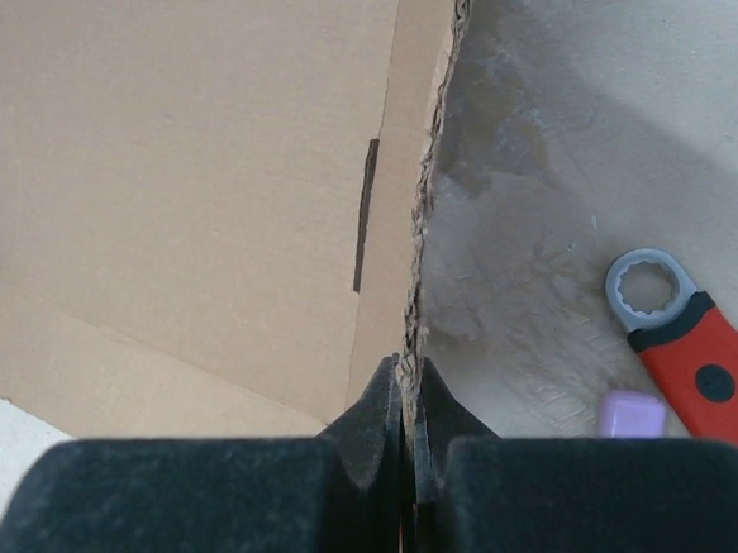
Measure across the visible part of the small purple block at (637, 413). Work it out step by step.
Actual size ~ 2.3 cm
Edge pixels: (600, 413), (665, 413)
Size in pixels = 665 - 600 = 65 px
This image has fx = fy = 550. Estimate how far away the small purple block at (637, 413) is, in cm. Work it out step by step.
Depth = focal length * actual size / size in pixels = 550 * 2.3 / 65 = 19.5 cm
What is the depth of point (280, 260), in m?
0.246
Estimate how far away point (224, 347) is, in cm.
26.1
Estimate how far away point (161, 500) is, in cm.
3.2
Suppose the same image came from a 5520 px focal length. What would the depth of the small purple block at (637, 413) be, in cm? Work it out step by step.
Depth = focal length * actual size / size in pixels = 5520 * 2.3 / 65 = 195.3 cm
